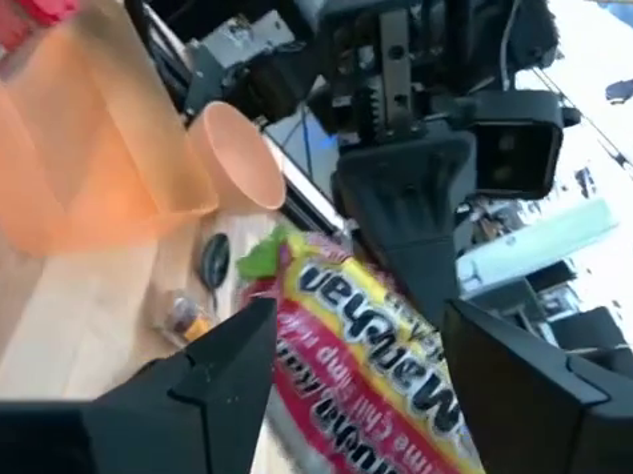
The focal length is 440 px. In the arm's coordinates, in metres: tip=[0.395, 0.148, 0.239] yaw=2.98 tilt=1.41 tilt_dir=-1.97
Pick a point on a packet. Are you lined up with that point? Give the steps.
Packet: at (359, 353)
Going straight down, the gripper lands: left of the picture
Offset right in the picture ≈ 0.029 m
Offset up in the picture ≈ 0.016 m
Picture right, in the arm's axes = (cos(yaw), sin(yaw)) = (cos(2.98), sin(2.98)) = (-0.987, 0.161)
Picture up, in the arm's axes = (-sin(yaw), cos(yaw)) = (-0.161, -0.987)
Move = offset right × picture right + offset up × picture up = 0.029 × (-0.987, 0.161) + 0.016 × (-0.161, -0.987) = (-0.031, -0.011) m
Goal = tip + move = (0.395, 0.148) + (-0.031, -0.011) = (0.364, 0.137) m
Distance to move = √((-0.031)² + (-0.011)²) = 0.033 m
Lined up (within 0.02 m)? 0.033 ≥ 0.02, so no
